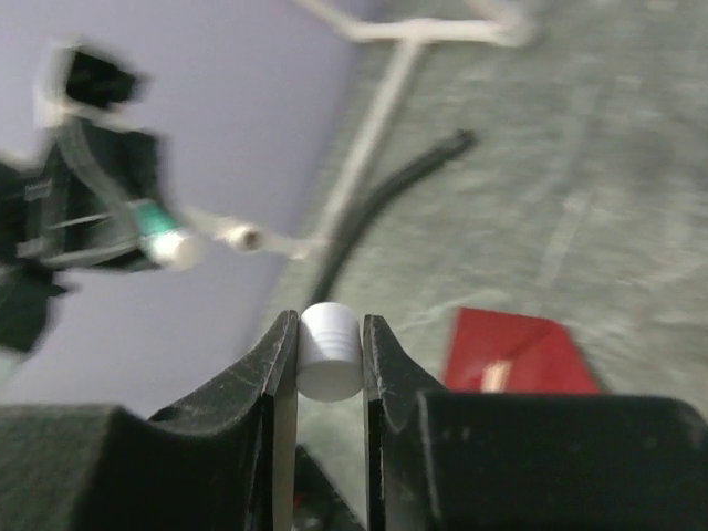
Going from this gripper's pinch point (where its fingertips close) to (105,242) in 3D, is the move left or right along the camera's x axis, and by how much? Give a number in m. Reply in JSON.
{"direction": "left", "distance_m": 0.140}

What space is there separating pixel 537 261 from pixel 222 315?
0.592 m

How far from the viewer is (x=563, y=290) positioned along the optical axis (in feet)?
1.428

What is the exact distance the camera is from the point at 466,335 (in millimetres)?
506

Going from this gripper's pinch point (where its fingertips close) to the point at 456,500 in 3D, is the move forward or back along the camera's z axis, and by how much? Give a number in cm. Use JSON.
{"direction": "back", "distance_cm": 11.1}

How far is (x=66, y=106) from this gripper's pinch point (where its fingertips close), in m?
0.284

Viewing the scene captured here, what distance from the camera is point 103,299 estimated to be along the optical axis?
76.0 centimetres

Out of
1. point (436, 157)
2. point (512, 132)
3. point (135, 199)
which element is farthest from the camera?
point (436, 157)

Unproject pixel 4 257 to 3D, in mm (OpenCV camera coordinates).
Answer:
(-263, -6, 359)

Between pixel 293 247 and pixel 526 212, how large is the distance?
35.7 centimetres

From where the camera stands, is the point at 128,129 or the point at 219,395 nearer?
the point at 219,395

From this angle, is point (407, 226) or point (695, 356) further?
point (407, 226)

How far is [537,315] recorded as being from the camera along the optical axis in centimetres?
45.1

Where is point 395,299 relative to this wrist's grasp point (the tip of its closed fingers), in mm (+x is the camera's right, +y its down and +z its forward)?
(58, 25, 464)

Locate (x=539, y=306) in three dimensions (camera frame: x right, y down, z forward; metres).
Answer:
(0.174, 0.039, 0.450)

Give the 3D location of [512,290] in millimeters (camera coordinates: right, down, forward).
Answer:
(159, 25, 478)

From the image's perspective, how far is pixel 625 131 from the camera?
425 millimetres

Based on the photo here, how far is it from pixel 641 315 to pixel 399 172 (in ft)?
1.140

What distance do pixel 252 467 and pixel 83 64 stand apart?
344 millimetres

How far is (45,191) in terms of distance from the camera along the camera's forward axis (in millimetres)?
306

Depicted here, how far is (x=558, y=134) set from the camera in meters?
0.480

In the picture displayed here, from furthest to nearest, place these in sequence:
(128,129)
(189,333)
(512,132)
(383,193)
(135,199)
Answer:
(189,333) → (383,193) → (512,132) → (128,129) → (135,199)

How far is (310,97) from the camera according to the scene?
0.834 meters

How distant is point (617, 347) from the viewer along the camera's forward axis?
386 millimetres

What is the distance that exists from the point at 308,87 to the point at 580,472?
0.865 metres

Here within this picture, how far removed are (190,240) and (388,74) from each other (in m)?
0.580
